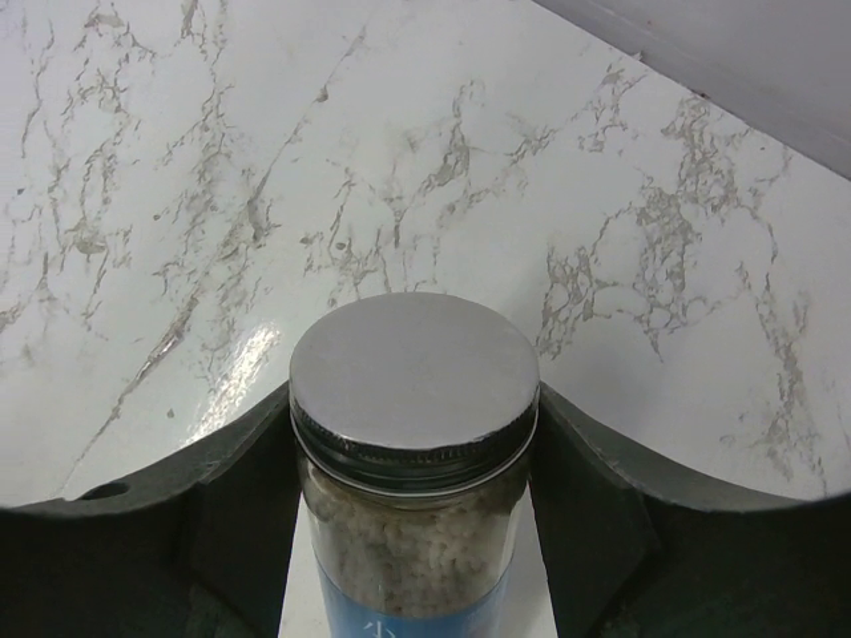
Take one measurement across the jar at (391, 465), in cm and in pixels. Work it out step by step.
Actual size ≈ 5.1 cm
Opposite edges: (299, 465), (527, 465)
Size in the image = 527 - 299 = 228 px
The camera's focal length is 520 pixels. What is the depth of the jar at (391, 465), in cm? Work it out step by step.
Distance = focal length * actual size / size in the image = 520 * 5.1 / 228 = 11.6 cm
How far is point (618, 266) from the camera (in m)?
0.230
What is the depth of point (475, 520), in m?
0.112
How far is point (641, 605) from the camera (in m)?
0.070
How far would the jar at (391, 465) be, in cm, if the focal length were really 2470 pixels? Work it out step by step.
Distance = focal length * actual size / size in the image = 2470 * 5.1 / 228 = 55.2 cm
